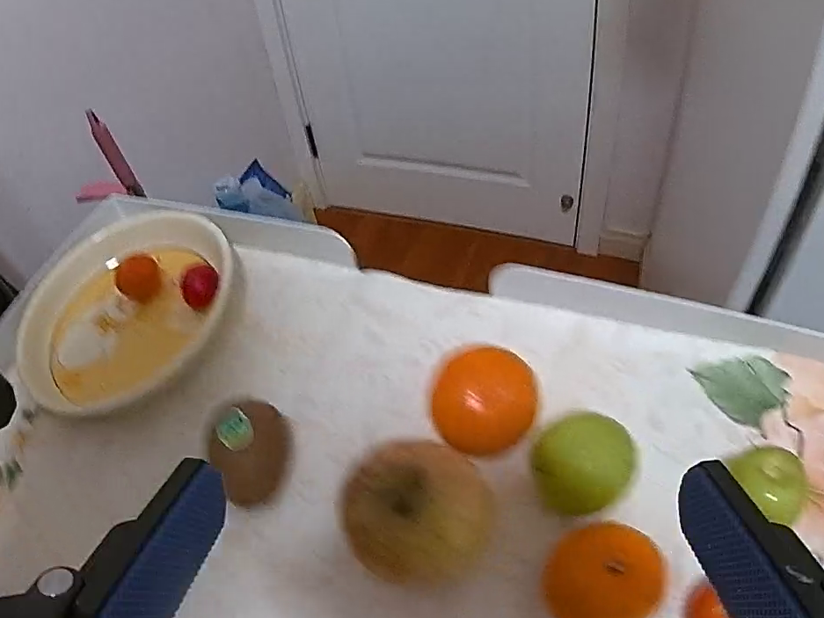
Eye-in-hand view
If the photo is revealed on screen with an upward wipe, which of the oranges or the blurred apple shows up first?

the blurred apple

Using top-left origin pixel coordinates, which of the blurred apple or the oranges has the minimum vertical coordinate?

the oranges

